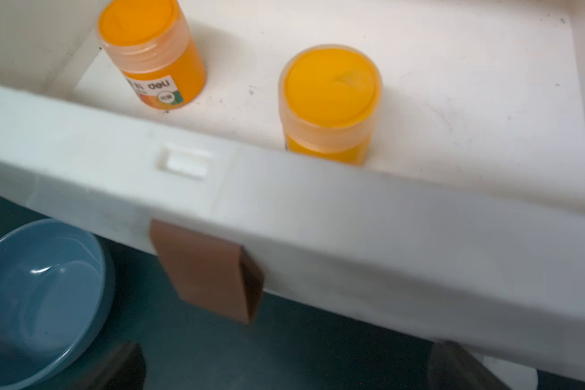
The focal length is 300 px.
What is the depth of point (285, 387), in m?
0.233
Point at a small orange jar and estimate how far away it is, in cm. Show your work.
Pixel: (145, 35)
Edges: (117, 66), (190, 32)
Size in pixels = sqrt((190 - 117)**2 + (66 - 32)**2) = 81 px
Actual size ~ 3.6 cm
Distance from the camera = focal length * actual size / size in pixels = 300 * 3.6 / 81 = 13.3 cm
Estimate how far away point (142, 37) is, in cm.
12.7
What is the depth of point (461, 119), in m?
0.140
